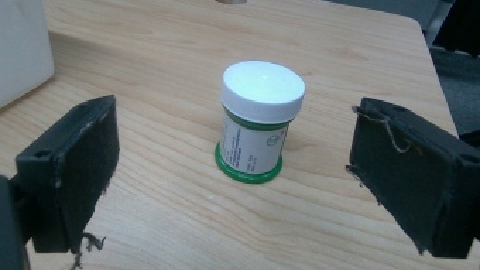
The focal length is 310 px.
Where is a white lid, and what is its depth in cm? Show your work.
Position in the image: (263, 86)
Opposite edges: (223, 86), (303, 98)
Span in the image = √((303 − 223)² + (98 − 86)²) = 81 px
Physical span ≈ 3.7 cm
Distance from the camera = focal length × physical span ÷ span in the image = 310 × 3.7 ÷ 81 = 14.2 cm
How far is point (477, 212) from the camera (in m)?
0.063
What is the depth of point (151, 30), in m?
0.332
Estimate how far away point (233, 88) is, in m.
0.145
